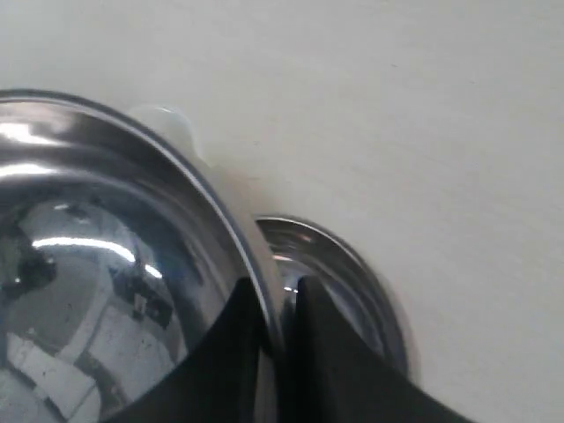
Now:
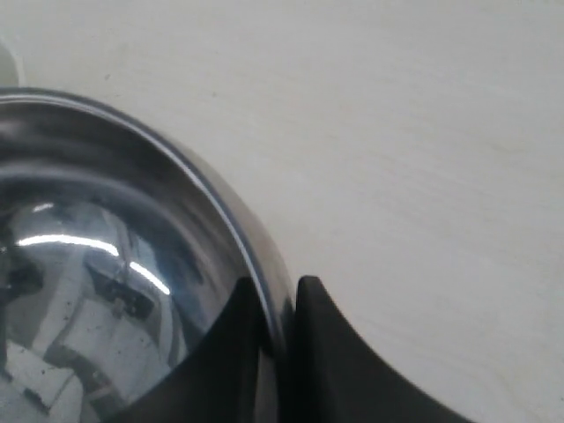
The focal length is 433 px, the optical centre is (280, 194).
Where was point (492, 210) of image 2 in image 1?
out of view
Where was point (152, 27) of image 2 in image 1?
[289, 106]
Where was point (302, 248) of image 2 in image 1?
[435, 335]
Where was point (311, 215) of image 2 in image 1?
[444, 303]
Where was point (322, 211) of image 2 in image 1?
[455, 300]
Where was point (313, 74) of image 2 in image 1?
[446, 162]
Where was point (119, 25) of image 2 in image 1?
[259, 102]
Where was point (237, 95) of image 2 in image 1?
[369, 176]
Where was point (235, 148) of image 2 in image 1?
[367, 227]
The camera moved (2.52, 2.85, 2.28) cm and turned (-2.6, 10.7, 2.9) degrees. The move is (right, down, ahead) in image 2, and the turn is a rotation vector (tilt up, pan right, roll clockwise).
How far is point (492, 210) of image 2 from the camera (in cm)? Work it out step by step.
In image 1: out of view, so can't triangulate
Depth by eye ≈ 16.6 cm
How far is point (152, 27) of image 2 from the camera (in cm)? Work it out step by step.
In image 1: (289, 106)
Lens distortion: small
Corrected for the turn = (289, 106) rotated by (2.6, -10.7, -2.9) degrees = (202, 86)
Disparity in y = 86 - 27 = 59 px
Pixels from centre = 86 - 194 = -108 px
Depth = (focal length × move down - pixels from centre × move ahead) / disparity = (433 × 2.85 - (-108) × 2.28) / 59 = (1234.05 - (-246.24)) / 59 = 1480.29 / 59 = 25.1 cm
